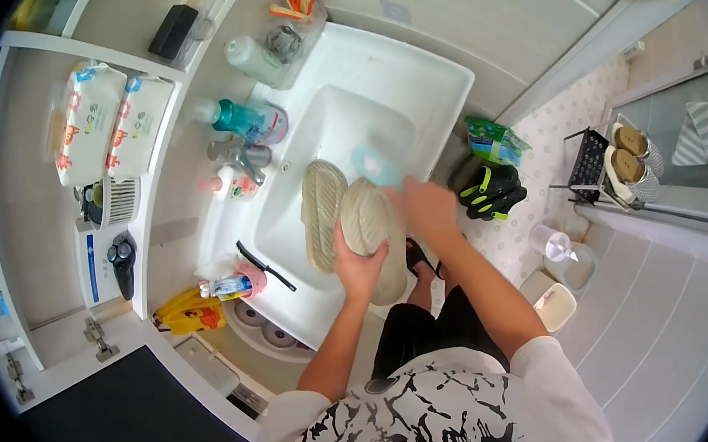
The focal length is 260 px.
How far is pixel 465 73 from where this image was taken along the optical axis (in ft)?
1.53

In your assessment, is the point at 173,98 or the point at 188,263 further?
the point at 188,263

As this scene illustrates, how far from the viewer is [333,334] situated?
0.45 m

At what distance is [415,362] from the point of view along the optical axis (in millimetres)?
531

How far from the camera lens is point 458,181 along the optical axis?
43.32 inches

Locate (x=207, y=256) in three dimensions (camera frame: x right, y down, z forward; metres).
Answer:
(-0.441, 0.110, 0.699)

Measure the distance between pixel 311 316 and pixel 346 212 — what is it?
346mm

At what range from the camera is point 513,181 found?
35.73 inches

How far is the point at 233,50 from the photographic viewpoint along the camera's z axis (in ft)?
1.18

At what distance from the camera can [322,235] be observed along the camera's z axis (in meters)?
0.68

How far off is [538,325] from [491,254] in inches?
43.49

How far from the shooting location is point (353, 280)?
0.49 metres

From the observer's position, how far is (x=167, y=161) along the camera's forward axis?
434mm

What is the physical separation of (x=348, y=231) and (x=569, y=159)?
141.5cm

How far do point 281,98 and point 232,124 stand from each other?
0.589ft

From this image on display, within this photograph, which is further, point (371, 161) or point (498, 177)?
point (498, 177)

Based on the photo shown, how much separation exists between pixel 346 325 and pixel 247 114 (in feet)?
1.56

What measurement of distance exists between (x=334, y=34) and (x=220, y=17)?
0.37m

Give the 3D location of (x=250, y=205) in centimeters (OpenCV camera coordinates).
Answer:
(-28.7, -4.0, 69.2)

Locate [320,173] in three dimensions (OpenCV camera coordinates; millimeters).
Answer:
(-94, -130, 711)

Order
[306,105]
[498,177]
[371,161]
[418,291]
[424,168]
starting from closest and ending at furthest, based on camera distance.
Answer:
[371,161] → [424,168] → [306,105] → [498,177] → [418,291]

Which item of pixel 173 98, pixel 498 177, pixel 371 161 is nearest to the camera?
pixel 173 98
